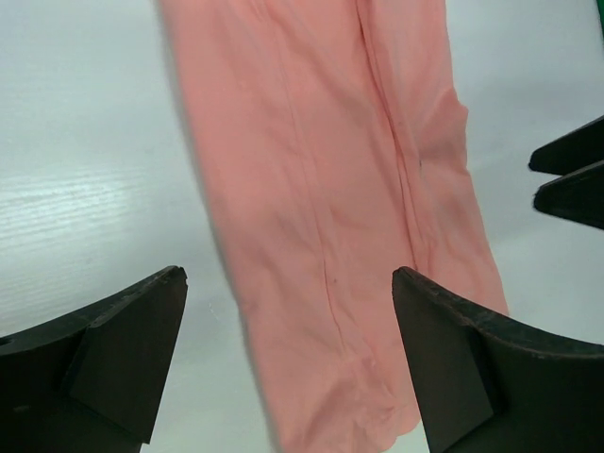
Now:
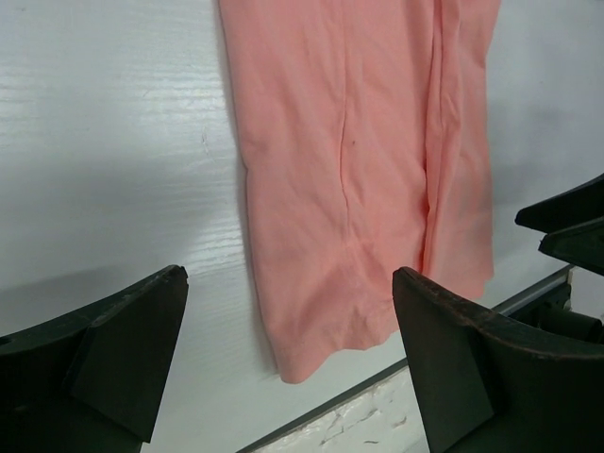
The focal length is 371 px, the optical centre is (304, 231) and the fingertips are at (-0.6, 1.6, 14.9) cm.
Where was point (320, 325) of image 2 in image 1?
[323, 438]
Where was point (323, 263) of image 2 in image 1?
[324, 382]
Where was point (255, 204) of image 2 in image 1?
[256, 347]
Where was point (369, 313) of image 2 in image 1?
[367, 425]
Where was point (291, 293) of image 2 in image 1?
[297, 414]
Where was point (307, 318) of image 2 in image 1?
[311, 433]
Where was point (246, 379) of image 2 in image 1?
out of view
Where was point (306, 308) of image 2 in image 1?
[311, 424]
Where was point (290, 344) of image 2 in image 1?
out of view
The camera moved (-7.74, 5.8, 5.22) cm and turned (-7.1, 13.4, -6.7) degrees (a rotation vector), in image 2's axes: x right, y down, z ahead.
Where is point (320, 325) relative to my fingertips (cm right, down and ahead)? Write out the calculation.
Same point in image 1: (323, 438)
Lens distortion: small
Corrected for the turn = (323, 438) rotated by (7.1, -13.4, 6.7) degrees = (216, 381)
Parallax in x = 216 - 320 = -104 px
Pixels from centre = 216 - 304 = -88 px
Depth = (focal length * move right - pixels from centre * move ahead) / parallax = (371 * (-7.74) - (-88) * 5.22) / (-104) = (-2871.54 - (-459.36)) / (-104) = -2412.18 / (-104) = 23.2 cm
Right of the camera = (x - centre x) * depth / focal length = (320 - 304) * 23.2 / 371 = 1.0 cm
Down from the camera = (y - centre y) * depth / focal length = (325 - 231) * 23.2 / 371 = 5.9 cm
Offset = (right, down, depth) - fingertips = (1.0, 5.9, 23.2) - (-0.6, 1.6, 14.9) = (1.6, 4.3, 8.3) cm
Between the fingers? no
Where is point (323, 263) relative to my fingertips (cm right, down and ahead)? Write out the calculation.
Same point in image 1: (324, 382)
Lens distortion: small
Corrected for the turn = (324, 382) rotated by (7.1, -13.4, 6.7) degrees = (223, 329)
Parallax in x = 223 - 323 = -100 px
Pixels from centre = 223 - 304 = -81 px
Depth = (focal length * move right - pixels from centre * move ahead) / parallax = (371 * (-7.74) - (-81) * 5.22) / (-100) = (-2871.54 - (-422.82)) / (-100) = -2448.72 / (-100) = 24.5 cm
Right of the camera = (x - centre x) * depth / focal length = (323 - 304) * 24.5 / 371 = 1.3 cm
Down from the camera = (y - centre y) * depth / focal length = (263 - 231) * 24.5 / 371 = 2.1 cm
Offset = (right, down, depth) - fingertips = (1.3, 2.1, 24.5) - (-0.6, 1.6, 14.9) = (1.9, 0.5, 9.6) cm
Between the fingers? no
